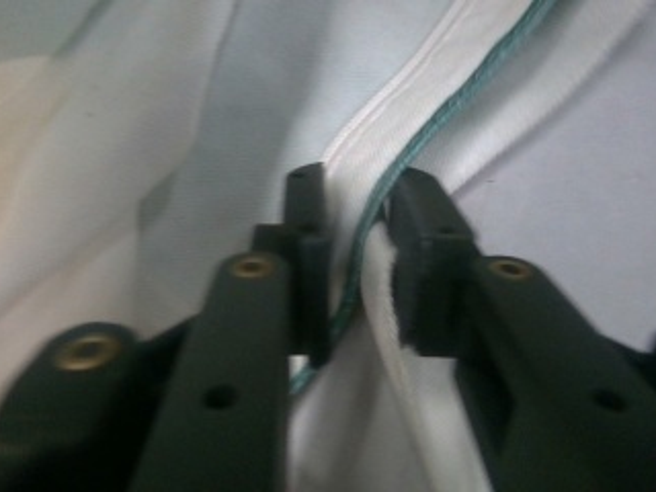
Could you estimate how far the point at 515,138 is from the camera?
Roughly 10.8 centimetres.
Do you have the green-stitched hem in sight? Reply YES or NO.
YES.
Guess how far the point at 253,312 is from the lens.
6.4 centimetres, roughly.
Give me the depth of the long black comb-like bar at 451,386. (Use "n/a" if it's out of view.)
n/a
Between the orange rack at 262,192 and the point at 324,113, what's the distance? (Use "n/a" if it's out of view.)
n/a
